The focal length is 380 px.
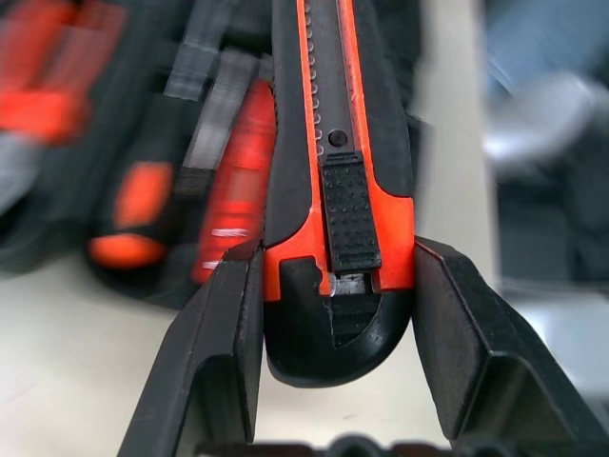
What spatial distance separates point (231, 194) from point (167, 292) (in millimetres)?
52

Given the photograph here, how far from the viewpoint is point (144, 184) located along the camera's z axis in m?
0.17

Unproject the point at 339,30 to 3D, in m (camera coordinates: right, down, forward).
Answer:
(0.011, -0.062, 0.115)

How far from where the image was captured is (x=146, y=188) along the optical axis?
0.550 ft

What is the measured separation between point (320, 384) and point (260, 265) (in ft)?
0.10

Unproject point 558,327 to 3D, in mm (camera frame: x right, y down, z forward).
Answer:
(209, 81, 306)

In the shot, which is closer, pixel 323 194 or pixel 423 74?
pixel 323 194

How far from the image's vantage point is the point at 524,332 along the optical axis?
0.06 metres

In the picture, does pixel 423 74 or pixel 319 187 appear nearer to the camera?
pixel 319 187

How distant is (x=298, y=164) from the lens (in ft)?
0.33

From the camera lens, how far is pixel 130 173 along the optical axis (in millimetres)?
170

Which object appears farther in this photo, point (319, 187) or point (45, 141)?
point (45, 141)

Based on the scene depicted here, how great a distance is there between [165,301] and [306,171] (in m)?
0.09

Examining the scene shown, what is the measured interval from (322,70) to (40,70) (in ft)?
0.54

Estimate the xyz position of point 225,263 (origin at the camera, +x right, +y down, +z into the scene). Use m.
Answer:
(-0.017, 0.007, 0.081)

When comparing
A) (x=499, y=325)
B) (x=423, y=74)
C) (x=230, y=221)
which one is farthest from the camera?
(x=423, y=74)

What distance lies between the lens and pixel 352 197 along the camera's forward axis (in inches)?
3.67

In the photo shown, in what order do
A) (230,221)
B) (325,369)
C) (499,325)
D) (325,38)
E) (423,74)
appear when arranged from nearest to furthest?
1. (499,325)
2. (325,369)
3. (325,38)
4. (230,221)
5. (423,74)

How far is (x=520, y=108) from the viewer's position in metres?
0.40

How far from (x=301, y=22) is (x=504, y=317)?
0.334 feet

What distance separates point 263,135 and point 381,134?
0.310 feet

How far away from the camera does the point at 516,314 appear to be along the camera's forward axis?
0.07 m

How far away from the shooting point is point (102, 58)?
197 mm
